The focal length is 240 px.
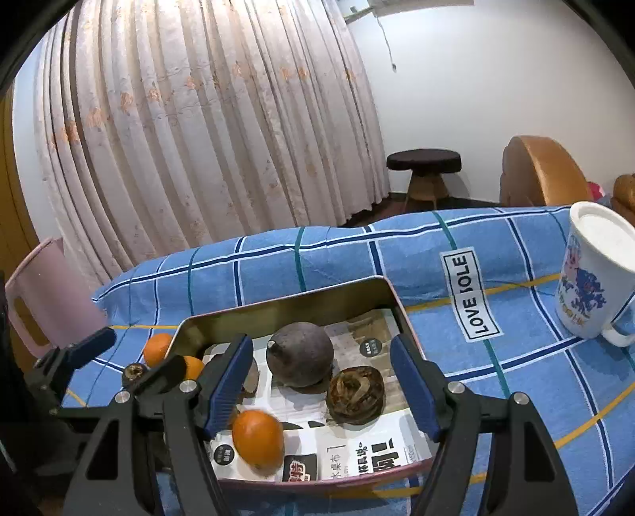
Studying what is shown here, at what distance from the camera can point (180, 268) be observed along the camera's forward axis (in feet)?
0.975

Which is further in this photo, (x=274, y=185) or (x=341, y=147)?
(x=341, y=147)

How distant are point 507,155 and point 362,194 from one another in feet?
4.096

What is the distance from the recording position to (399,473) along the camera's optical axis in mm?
78

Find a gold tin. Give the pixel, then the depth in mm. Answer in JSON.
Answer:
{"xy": [286, 306], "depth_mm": 208}

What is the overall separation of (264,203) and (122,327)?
1098mm

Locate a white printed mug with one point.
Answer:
(595, 278)

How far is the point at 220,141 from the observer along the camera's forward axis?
1018 mm

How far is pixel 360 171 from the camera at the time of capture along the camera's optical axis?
1891 millimetres

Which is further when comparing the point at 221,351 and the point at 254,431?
the point at 221,351

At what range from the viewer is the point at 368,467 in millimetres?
109

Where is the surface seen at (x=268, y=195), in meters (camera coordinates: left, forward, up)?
(0.280, 1.255, 0.424)

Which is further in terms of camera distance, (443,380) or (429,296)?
(429,296)

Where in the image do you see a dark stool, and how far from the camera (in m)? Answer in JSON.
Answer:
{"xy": [425, 162], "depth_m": 1.502}

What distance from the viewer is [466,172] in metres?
1.814

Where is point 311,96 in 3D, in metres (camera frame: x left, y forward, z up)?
(0.057, 1.355, 1.218)

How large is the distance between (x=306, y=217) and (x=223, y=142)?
0.698 m

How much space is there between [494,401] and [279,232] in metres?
0.265

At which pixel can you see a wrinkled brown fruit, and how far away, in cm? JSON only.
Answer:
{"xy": [355, 393], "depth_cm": 13.9}

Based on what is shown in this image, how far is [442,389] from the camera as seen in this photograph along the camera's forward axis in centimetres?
7.1

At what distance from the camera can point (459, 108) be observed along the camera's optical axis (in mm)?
1496

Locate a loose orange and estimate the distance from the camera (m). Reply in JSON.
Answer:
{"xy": [258, 437], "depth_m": 0.113}

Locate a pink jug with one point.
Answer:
(44, 294)
